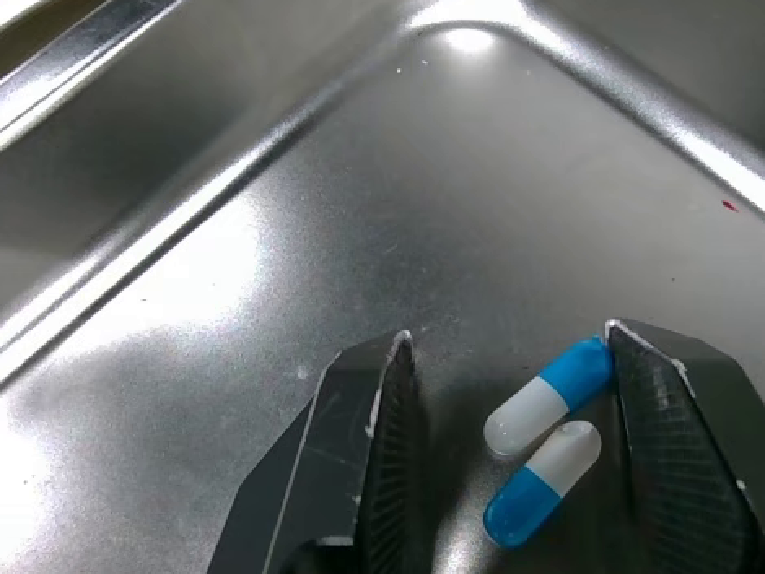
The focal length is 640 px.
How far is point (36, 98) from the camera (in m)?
0.103
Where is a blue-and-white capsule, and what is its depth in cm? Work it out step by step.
Position in the image: (570, 451)
Endpoints: (492, 539), (592, 425)
Apparent size = sqrt((592 - 492)^2 + (539 - 425)^2) = 152 px
Actual size: about 2.3 cm
Depth = focal length * actual size / apparent size = 640 * 2.3 / 152 = 9.7 cm
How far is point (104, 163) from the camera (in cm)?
11.0
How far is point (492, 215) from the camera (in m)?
0.115
